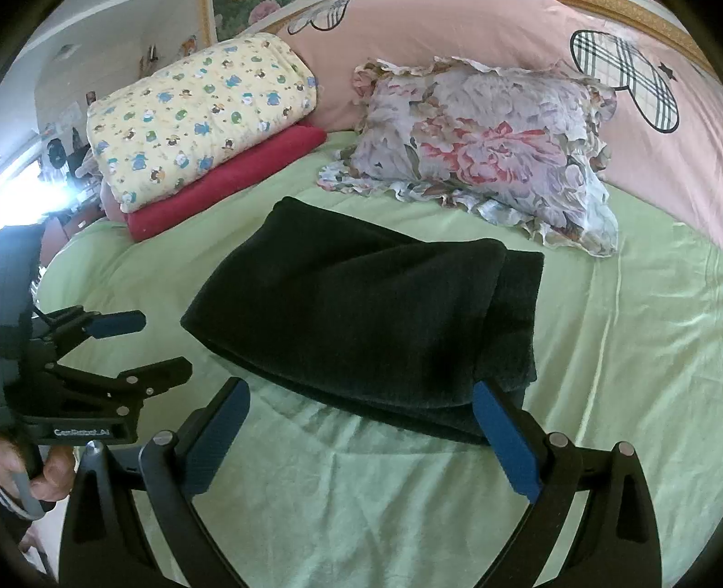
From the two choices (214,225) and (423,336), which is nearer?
(423,336)

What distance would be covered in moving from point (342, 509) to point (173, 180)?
0.554m

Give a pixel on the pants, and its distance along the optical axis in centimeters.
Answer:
(363,318), 16.4 centimeters

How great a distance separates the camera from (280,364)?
0.163 m

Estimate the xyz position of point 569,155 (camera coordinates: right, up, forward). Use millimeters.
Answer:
(261, 176, 250)

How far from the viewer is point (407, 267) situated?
17.7 cm

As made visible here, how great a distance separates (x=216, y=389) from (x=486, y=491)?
0.691 feet

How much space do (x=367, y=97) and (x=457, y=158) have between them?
0.285 metres

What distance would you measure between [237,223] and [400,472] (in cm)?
37.5

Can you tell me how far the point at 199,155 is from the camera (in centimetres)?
42.3

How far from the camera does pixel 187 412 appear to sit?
0.594 feet

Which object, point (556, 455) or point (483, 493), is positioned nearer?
point (556, 455)

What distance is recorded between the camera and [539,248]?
274 mm

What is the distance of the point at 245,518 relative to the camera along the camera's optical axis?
0.414 ft

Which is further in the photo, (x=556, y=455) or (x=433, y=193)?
(x=433, y=193)

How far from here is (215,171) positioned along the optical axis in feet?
1.535

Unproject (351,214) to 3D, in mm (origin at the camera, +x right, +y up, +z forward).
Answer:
(-13, 105, 360)

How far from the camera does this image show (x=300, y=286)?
7.50 inches
